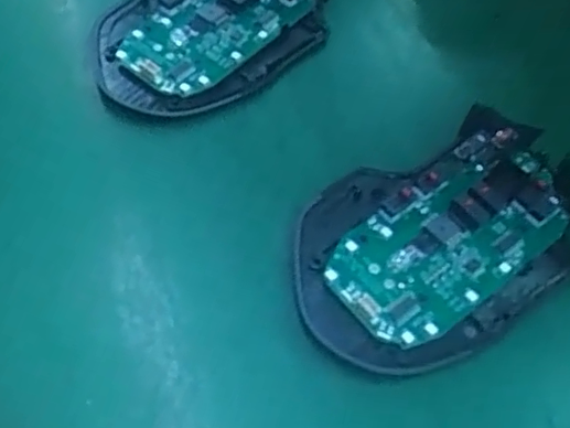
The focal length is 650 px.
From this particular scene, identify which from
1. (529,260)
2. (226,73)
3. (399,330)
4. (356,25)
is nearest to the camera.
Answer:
(399,330)

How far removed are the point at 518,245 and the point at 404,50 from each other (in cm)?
13.0

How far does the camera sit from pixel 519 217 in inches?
9.18

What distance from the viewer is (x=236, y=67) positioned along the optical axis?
10.28 inches

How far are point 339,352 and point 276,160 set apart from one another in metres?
0.08

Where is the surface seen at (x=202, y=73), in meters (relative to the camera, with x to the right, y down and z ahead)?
(-0.032, -0.055, 0.250)

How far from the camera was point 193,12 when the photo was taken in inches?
10.69

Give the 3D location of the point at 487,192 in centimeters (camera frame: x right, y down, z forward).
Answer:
(7.2, -0.8, 23.5)

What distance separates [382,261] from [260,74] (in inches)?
3.81

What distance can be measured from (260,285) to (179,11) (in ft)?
0.40

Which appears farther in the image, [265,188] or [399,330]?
[265,188]

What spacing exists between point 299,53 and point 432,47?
0.09 metres

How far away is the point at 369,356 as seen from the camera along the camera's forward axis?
0.20 m

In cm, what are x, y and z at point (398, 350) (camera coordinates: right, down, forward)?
(3.6, 4.3, 20.5)

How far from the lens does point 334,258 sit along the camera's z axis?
21.7 centimetres

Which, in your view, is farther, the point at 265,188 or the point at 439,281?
the point at 265,188

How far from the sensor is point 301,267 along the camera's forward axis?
0.717 ft

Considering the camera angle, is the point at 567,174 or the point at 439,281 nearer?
the point at 439,281

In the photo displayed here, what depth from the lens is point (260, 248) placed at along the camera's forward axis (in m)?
0.23

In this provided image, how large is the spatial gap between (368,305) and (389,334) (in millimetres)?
11

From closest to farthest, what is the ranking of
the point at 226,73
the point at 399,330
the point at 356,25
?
the point at 399,330, the point at 226,73, the point at 356,25

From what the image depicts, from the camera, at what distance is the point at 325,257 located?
8.58 inches

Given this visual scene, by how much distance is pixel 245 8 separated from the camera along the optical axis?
275 millimetres
